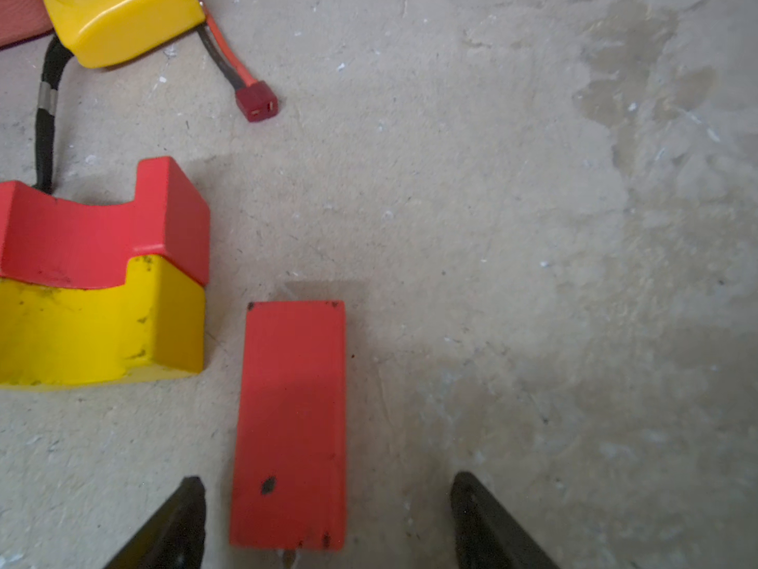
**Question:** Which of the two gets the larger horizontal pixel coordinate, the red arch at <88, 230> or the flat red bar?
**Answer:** the flat red bar

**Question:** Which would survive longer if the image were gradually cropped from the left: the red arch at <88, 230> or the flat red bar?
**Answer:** the flat red bar

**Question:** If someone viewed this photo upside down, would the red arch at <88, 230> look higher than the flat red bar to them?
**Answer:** no

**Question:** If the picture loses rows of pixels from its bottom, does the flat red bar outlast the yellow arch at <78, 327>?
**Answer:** no

